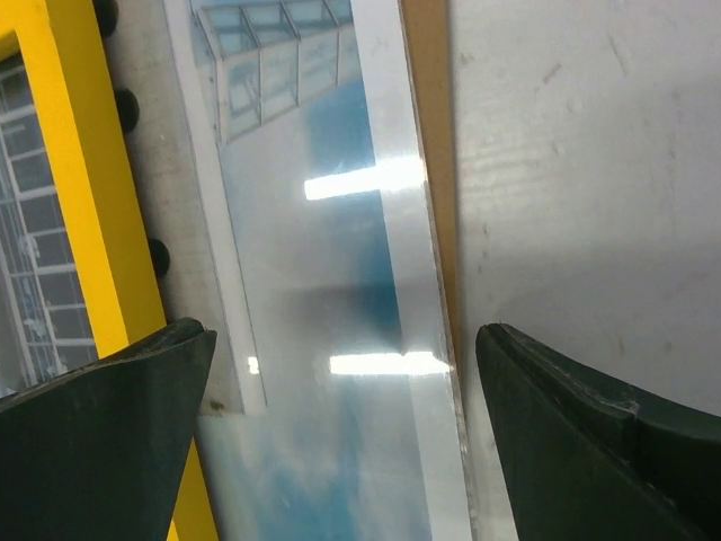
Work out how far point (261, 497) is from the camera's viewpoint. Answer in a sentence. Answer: Its depth is about 20.5cm.
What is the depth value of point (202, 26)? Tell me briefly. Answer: Looks like 17.2cm.
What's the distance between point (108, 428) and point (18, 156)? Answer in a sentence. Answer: It comes to 19.6cm.
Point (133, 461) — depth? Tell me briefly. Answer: 9.6cm or so.
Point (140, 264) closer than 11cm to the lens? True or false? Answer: false
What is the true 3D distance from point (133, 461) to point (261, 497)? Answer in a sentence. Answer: It's about 12.4cm.
